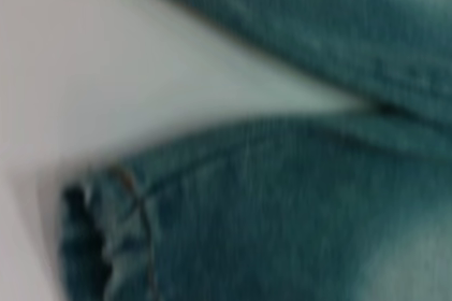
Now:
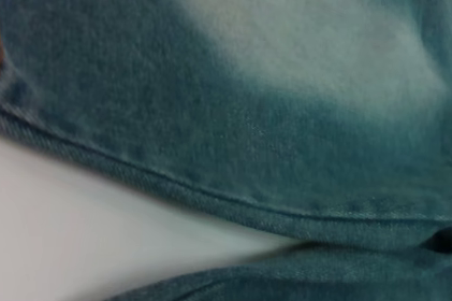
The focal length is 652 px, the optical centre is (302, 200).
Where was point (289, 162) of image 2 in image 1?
[349, 31]
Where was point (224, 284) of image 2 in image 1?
[293, 134]
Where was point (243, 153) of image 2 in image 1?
[309, 15]
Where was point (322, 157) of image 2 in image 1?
[378, 31]
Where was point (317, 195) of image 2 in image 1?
[376, 63]
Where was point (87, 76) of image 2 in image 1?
out of view
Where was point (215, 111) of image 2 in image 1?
out of view
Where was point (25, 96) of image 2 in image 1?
out of view
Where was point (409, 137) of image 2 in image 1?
out of view
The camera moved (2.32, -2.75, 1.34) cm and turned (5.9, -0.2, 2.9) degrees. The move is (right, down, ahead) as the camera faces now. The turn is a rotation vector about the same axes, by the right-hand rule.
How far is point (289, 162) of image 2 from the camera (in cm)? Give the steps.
Same point in image 1: (349, 31)
Lens distortion: small
With the camera's turn undone = (349, 31) rotated by (-5.9, 0.2, -2.9) degrees = (344, 99)
Parallax in y = 99 - 162 = -63 px
Pixels from centre = 99 - 200 = -101 px
Depth = (focal length * move down - pixels from centre * move ahead) / parallax = (652 * (-2.75) - (-101) * 1.34) / (-63) = (-1793 - (-135.34)) / (-63) = -1657.66 / (-63) = 26.3 cm
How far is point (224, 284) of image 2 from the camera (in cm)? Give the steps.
Same point in image 1: (293, 134)
Lens distortion: small
With the camera's turn undone = (293, 134) rotated by (-5.9, 0.2, -2.9) degrees = (294, 202)
Parallax in y = 202 - 284 = -82 px
Pixels from centre = 202 - 200 = 2 px
Depth = (focal length * move down - pixels from centre * move ahead) / parallax = (652 * (-2.75) - 2 * 1.34) / (-82) = (-1793 - 2.68) / (-82) = -1795.68 / (-82) = 21.9 cm
